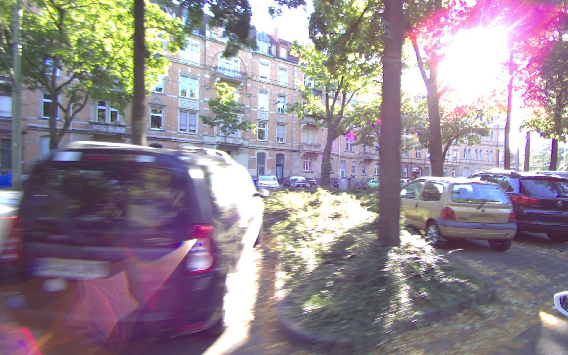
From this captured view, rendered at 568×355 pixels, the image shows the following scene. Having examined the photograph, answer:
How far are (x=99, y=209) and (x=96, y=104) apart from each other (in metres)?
32.0

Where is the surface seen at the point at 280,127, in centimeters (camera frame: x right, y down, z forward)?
(-71, -693, 4015)

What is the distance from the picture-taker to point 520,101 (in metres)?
14.5

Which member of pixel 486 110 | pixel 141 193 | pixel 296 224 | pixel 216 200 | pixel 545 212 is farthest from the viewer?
pixel 486 110

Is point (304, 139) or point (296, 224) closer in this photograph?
point (296, 224)

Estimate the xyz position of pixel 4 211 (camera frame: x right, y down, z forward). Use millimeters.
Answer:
(-1983, 219, 2049)

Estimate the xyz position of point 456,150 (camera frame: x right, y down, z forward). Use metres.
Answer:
(37.00, -6.13, 63.39)

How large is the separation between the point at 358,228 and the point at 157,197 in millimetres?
3661

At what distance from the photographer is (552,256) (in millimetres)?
5762

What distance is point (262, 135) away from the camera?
39294 mm

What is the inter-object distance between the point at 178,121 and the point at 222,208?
32.8m

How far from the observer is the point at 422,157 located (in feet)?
192

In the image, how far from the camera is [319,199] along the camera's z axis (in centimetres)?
791

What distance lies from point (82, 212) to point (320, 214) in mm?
4467

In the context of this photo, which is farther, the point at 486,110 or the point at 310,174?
the point at 310,174

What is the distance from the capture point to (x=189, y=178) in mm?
2109

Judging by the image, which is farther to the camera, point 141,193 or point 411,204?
point 411,204

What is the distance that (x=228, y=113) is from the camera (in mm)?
20592

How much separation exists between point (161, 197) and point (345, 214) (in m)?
4.34

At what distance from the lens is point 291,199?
8.25 meters

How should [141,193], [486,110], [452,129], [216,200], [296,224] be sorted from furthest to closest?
[486,110], [452,129], [296,224], [216,200], [141,193]

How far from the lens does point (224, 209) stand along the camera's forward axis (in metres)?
2.79

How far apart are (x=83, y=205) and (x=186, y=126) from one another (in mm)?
32473
